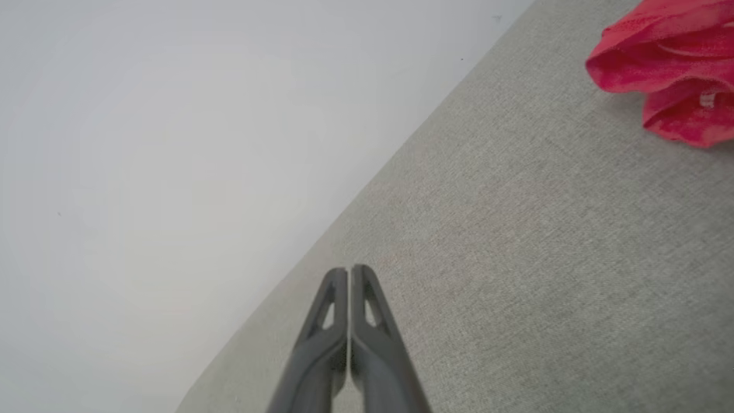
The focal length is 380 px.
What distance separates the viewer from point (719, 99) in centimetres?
16.3

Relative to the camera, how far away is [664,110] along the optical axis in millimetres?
181

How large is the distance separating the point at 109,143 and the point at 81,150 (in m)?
0.037

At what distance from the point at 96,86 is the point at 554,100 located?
0.498 metres

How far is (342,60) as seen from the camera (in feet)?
1.645

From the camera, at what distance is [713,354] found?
135mm

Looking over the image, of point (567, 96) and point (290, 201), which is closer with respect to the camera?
point (567, 96)

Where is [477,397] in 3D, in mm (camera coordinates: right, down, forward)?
(54, 94, 192)

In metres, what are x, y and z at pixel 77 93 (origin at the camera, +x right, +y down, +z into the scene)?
(-0.358, -0.140, 0.443)

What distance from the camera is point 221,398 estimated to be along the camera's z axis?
0.470 m

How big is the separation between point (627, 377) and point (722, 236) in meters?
0.064

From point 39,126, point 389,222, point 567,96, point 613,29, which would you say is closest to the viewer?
point 613,29

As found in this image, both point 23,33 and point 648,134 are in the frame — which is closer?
point 648,134

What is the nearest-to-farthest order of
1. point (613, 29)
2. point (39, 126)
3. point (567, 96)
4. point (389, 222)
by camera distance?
1. point (613, 29)
2. point (567, 96)
3. point (389, 222)
4. point (39, 126)

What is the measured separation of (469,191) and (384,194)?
0.120 metres

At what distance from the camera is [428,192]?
316mm

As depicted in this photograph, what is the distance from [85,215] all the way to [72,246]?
0.184ft

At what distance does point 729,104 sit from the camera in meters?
0.158

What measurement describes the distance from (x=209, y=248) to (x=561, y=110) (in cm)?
49.6

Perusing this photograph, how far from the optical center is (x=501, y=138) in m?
0.281

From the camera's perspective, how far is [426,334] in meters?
0.235

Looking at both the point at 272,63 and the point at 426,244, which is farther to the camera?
the point at 272,63

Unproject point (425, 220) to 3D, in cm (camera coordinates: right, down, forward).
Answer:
(4.4, 1.1, 29.8)
